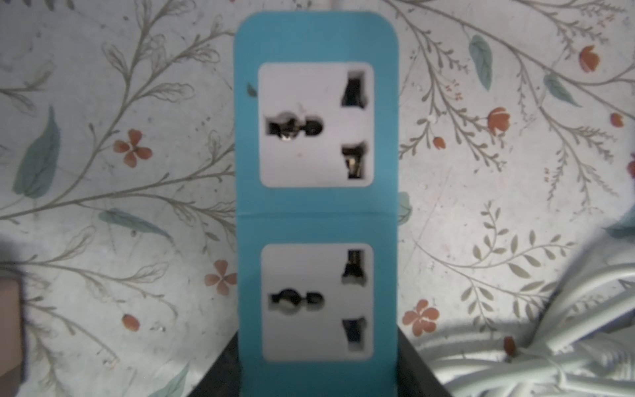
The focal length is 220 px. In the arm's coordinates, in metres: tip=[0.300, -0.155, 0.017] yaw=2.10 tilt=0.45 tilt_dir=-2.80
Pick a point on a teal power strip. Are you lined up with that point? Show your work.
Teal power strip: pixel (336, 212)
Going straight down, the gripper lands at: (316, 327)
Error right in the picture: about 0.003 m
Error up in the picture: about 0.047 m
Picture right, in the arm's axes = (cos(yaw), sin(yaw)) = (cos(2.10), sin(2.10)) = (-0.505, 0.863)
Picture up, in the arm's axes = (-sin(yaw), cos(yaw)) = (-0.863, -0.505)
Move = error right * picture right + error up * picture up = 0.003 * (-0.505, 0.863) + 0.047 * (-0.863, -0.505) = (-0.042, -0.021) m
New position = tip + move = (0.300, -0.155) + (-0.042, -0.021) = (0.258, -0.176) m
Distance to move = sqrt((-0.042)^2 + (-0.021)^2) = 0.047 m
Lined up (within 0.02 m)? 0.047 >= 0.02, so no
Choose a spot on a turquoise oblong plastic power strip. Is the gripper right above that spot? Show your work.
Turquoise oblong plastic power strip: pixel (307, 215)
Going straight down, the gripper lands at: (316, 327)
Error right in the picture: about -0.005 m
Error up in the picture: about 0.046 m
Picture right, in the arm's axes = (cos(yaw), sin(yaw)) = (cos(2.10), sin(2.10)) = (-0.505, 0.863)
Picture up, in the arm's axes = (-sin(yaw), cos(yaw)) = (-0.863, -0.505)
Move = error right * picture right + error up * picture up = -0.005 * (-0.505, 0.863) + 0.046 * (-0.863, -0.505) = (-0.037, -0.028) m
New position = tip + move = (0.300, -0.155) + (-0.037, -0.028) = (0.263, -0.183) m
Distance to move = sqrt((-0.037)^2 + (-0.028)^2) = 0.046 m
Lined up (within 0.02 m)? 0.046 >= 0.02, so no
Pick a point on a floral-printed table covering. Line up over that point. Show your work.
Floral-printed table covering: pixel (517, 172)
Going straight down, the gripper lands at: (316, 327)
Error right in the picture: about 0.096 m
Error up in the picture: about 0.062 m
Picture right, in the arm's axes = (cos(yaw), sin(yaw)) = (cos(2.10), sin(2.10)) = (-0.505, 0.863)
Picture up, in the arm's axes = (-sin(yaw), cos(yaw)) = (-0.863, -0.505)
Move = error right * picture right + error up * picture up = 0.096 * (-0.505, 0.863) + 0.062 * (-0.863, -0.505) = (-0.102, 0.052) m
New position = tip + move = (0.300, -0.155) + (-0.102, 0.052) = (0.198, -0.103) m
Distance to move = sqrt((-0.102)^2 + 0.052^2) = 0.114 m
Already lined up (within 0.02 m)? 0.114 >= 0.02, so no
